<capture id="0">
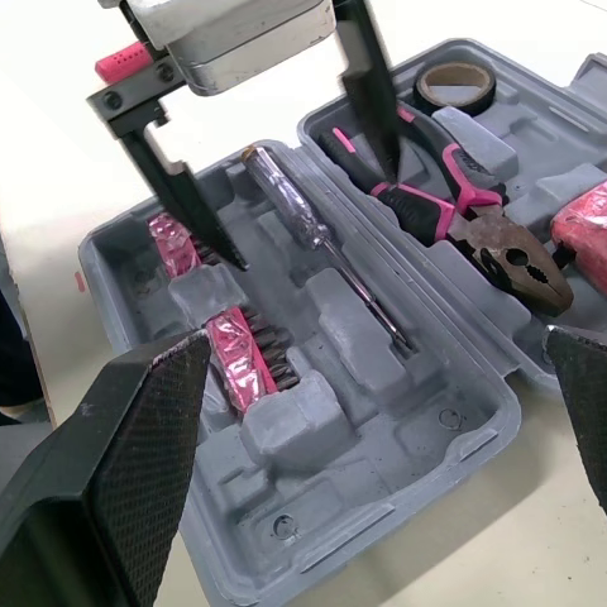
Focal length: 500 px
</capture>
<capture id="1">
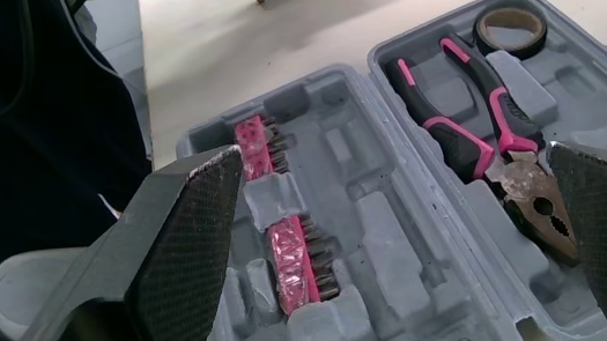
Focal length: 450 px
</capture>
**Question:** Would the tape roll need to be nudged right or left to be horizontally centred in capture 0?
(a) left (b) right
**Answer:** (a) left

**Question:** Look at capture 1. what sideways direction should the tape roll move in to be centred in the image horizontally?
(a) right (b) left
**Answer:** (b) left

